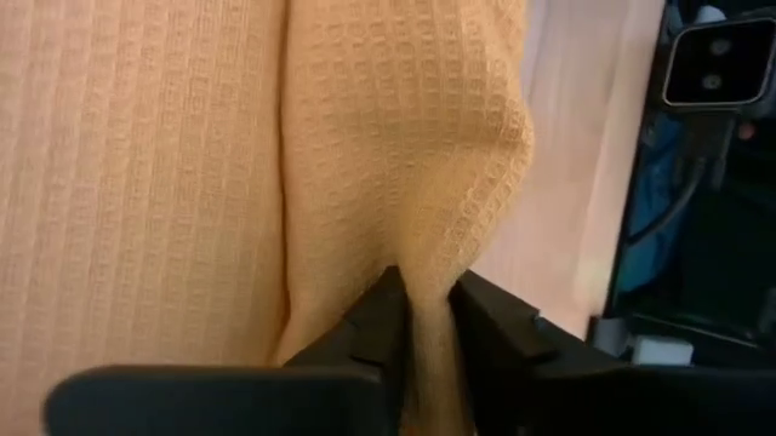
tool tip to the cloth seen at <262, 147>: 6 cm.
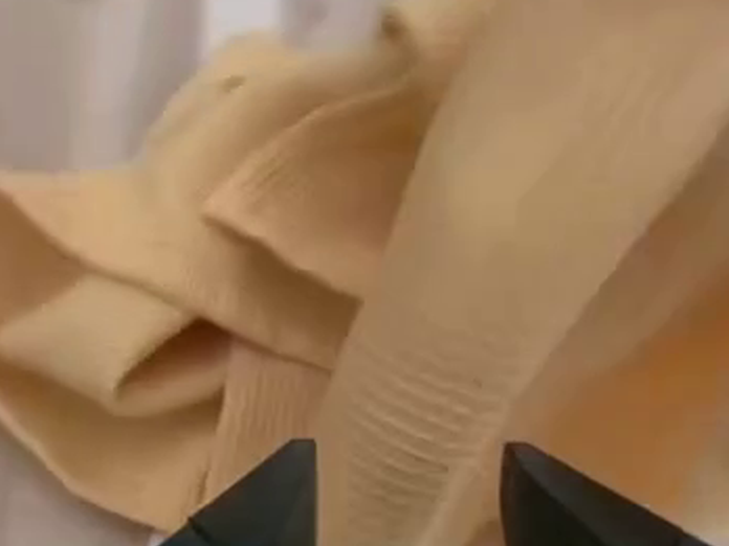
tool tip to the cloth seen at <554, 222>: 5 cm.
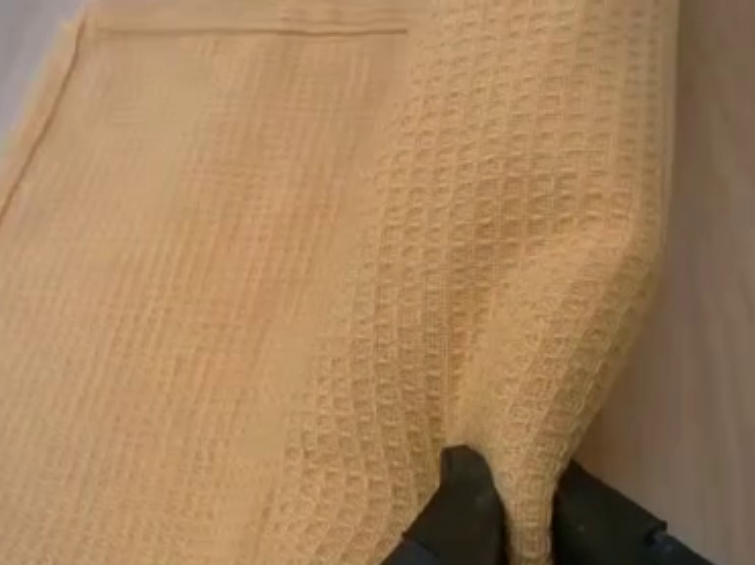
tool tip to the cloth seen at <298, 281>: 9 cm.
